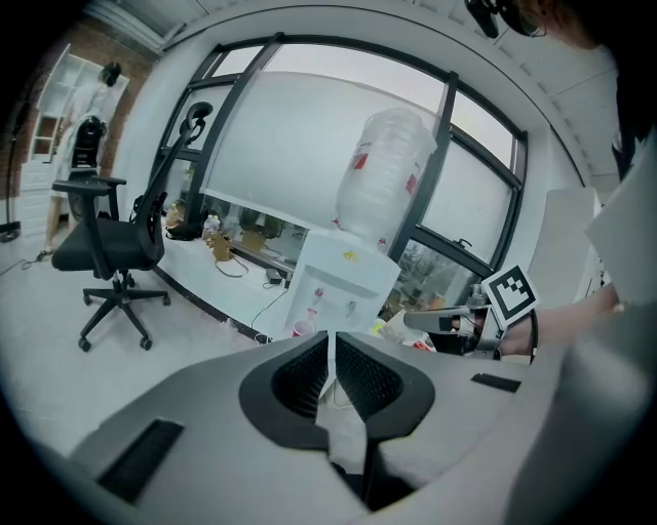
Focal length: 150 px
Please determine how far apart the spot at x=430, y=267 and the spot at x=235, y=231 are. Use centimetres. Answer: 159.3 cm
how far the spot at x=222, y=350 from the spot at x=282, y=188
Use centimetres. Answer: 114.5 cm
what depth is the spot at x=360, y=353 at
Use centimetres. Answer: 7.7 cm
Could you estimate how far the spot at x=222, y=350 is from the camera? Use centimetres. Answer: 74.9 cm
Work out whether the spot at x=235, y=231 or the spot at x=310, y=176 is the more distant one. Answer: The spot at x=235, y=231
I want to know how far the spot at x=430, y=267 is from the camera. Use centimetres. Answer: 106.6 cm
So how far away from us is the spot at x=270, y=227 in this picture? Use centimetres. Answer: 114.0 cm
